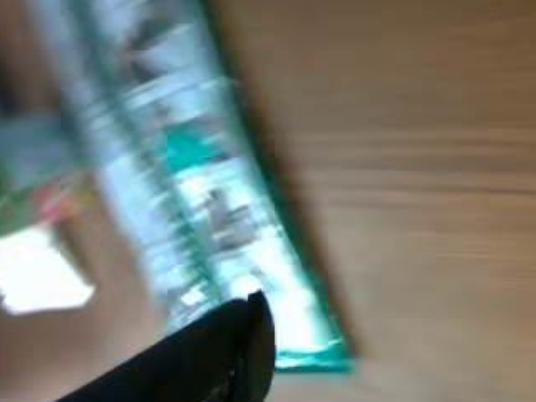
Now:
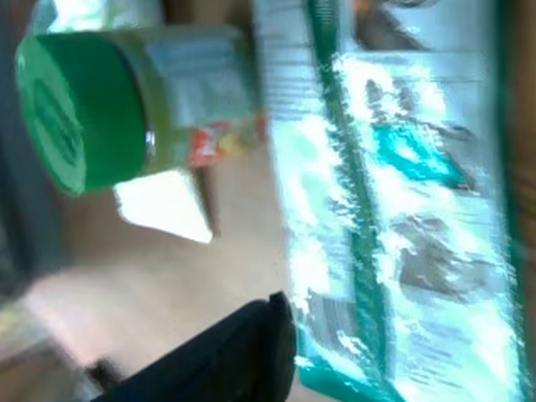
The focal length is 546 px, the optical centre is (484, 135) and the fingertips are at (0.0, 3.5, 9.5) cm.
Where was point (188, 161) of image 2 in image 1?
[35, 215]
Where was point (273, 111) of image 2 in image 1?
[96, 158]
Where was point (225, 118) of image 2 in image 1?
[57, 174]
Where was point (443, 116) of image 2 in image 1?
[197, 111]
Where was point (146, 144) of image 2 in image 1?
out of view
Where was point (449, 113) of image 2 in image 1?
[200, 107]
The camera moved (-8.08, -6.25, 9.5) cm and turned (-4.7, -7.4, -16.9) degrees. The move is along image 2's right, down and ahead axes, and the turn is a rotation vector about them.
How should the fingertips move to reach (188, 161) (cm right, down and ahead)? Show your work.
Same point in image 1: (35, 215)
Lens distortion: small
With the camera's turn undone = (35, 215) rotated by (4.7, 7.4, 16.9) degrees = (144, 53)
Shift in y = 53 - 161 = -108 px
Pixels from centre = 53 - 135 = -82 px
Depth = (focal length × move down - pixels from centre × move ahead) / shift = (546 × (-6.25) - (-82) × 9.5) / (-108) = (-3412.5 - (-779)) / (-108) = -2633.5 / (-108) = 24.4 cm
Right of the camera = (x - centre x) × depth / focal length = (188 - 484) × 24.4 / 546 = -13.2 cm
Down from the camera = (y - centre y) × depth / focal length = (161 - 135) × 24.4 / 546 = 1.2 cm
From the fingertips = (right, down, depth) - fingertips = (-13.2, 1.2, 24.4) - (0.0, 3.5, 9.5) = (-13.2, -2.3, 14.9) cm
Between the fingers? no
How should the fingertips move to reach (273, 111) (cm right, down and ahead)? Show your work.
Same point in image 1: (96, 158)
Lens distortion: small
With the camera's turn undone = (96, 158) rotated by (4.7, 7.4, 16.9) degrees = (206, 18)
Shift in y = 18 - 111 = -93 px
Pixels from centre = 18 - 135 = -117 px
Depth = (focal length × move down - pixels from centre × move ahead) / shift = (546 × (-6.25) - (-117) × 9.5) / (-93) = (-3412.5 - (-1111.5)) / (-93) = -2301 / (-93) = 24.7 cm
Right of the camera = (x - centre x) × depth / focal length = (273 - 484) × 24.7 / 546 = -9.5 cm
Down from the camera = (y - centre y) × depth / focal length = (111 - 135) × 24.7 / 546 = -1.1 cm
From the fingertips = (right, down, depth) - fingertips = (-9.5, -1.1, 24.7) - (0.0, 3.5, 9.5) = (-9.5, -4.6, 15.2) cm
Between the fingers? no
